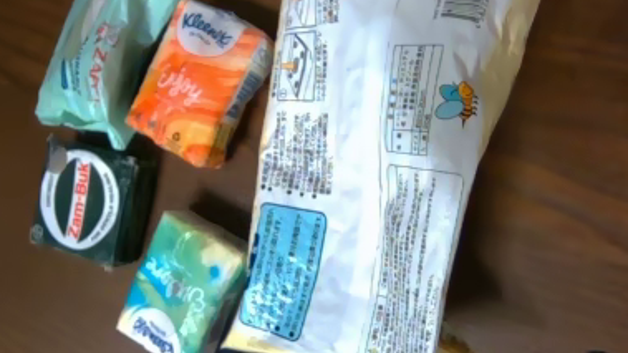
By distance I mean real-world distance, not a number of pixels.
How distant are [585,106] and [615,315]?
9.3 cm

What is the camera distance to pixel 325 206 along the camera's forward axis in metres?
0.24

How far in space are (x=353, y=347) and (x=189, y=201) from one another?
13.1 cm

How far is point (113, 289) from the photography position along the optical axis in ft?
1.03

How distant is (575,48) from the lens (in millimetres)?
248

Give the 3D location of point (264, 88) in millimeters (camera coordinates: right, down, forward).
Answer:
(-27, -46, 291)

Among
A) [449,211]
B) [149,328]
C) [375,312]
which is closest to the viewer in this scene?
[449,211]

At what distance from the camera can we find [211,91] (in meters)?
0.26

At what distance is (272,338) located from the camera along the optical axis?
242 mm

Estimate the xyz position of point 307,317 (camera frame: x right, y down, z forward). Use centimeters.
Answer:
(-0.3, 6.3, 23.6)

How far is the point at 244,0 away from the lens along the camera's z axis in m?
0.30

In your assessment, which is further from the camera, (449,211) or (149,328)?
(149,328)

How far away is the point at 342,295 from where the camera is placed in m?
0.23

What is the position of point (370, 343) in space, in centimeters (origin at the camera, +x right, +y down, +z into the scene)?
(2.3, 7.0, 22.1)

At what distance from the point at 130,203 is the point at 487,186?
0.607 feet

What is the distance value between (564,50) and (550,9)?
0.065 ft

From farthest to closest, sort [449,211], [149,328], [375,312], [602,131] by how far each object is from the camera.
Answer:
1. [149,328]
2. [602,131]
3. [375,312]
4. [449,211]

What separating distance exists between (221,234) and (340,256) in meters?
0.07

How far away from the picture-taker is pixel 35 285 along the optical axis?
0.33 m

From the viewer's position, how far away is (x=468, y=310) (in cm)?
25.6

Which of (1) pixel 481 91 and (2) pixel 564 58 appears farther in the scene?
(2) pixel 564 58

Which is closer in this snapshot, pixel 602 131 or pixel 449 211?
pixel 449 211
